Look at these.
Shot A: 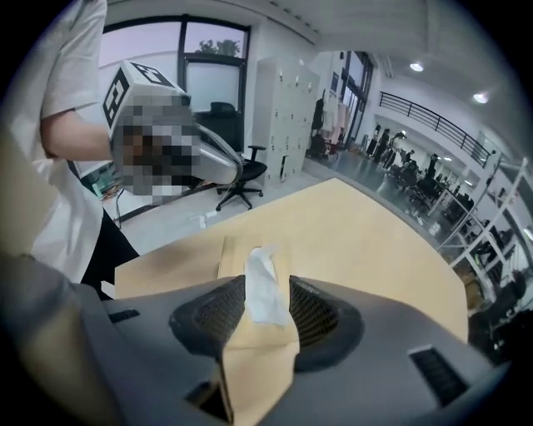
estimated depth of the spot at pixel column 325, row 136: 226 centimeters
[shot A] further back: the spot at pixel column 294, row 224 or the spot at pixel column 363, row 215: the spot at pixel column 363, row 215
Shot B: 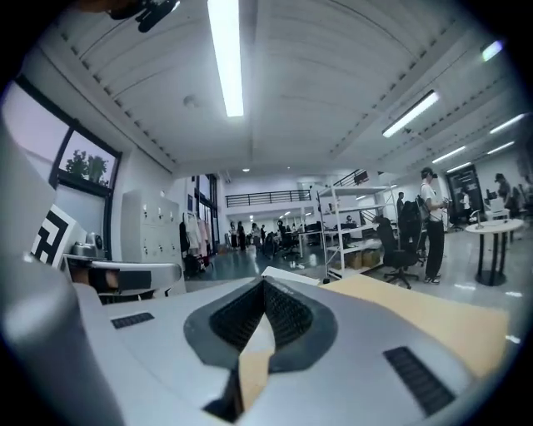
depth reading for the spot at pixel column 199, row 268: 259 centimeters
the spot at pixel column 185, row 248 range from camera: 231 centimeters
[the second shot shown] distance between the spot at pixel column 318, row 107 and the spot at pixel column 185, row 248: 345 centimeters
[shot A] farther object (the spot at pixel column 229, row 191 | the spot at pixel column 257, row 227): the spot at pixel column 229, row 191
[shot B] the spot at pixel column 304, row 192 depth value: 484 centimeters
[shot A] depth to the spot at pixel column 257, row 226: 36 centimeters
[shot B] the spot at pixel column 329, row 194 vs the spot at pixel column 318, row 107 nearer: the spot at pixel column 318, row 107
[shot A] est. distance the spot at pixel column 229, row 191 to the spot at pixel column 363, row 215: 156 centimeters
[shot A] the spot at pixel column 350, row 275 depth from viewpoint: 27 centimeters
